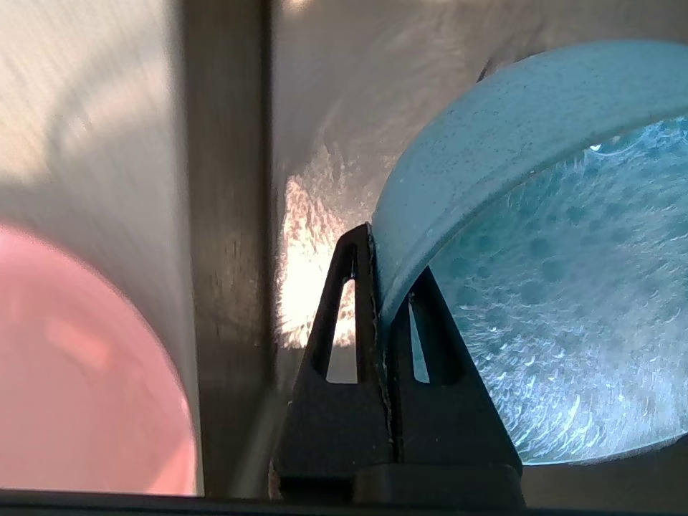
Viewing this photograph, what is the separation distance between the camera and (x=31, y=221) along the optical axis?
189 mm

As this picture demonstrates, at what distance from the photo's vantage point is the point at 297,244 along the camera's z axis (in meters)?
0.415

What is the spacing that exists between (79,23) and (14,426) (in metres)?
0.178

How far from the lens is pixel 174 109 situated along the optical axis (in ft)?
0.616

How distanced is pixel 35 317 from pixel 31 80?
9.6 centimetres

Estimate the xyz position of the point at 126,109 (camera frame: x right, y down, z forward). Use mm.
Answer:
(-86, -59, 182)

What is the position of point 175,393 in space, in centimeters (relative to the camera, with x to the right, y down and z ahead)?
(-7.0, 5.6, 19.0)

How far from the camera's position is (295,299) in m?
0.420

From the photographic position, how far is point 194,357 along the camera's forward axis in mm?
207

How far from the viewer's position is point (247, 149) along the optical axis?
1.067 ft

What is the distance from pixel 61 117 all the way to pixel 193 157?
0.174 feet

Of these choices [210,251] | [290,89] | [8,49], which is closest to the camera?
[8,49]

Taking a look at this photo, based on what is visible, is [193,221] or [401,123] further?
[401,123]

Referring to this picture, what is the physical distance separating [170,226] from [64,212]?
0.141 ft

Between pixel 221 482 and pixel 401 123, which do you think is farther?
pixel 401 123

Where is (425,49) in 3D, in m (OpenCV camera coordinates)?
(0.067, -0.172, 0.391)

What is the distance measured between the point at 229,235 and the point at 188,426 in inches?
4.60

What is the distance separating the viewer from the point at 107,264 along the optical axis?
0.193 meters

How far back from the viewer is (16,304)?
0.626 feet

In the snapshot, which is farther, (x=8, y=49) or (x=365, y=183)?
(x=365, y=183)

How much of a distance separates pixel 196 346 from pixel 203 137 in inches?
3.83

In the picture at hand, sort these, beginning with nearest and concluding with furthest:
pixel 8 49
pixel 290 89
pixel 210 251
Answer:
pixel 8 49 → pixel 210 251 → pixel 290 89

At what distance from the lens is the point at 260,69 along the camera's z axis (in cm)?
37.2
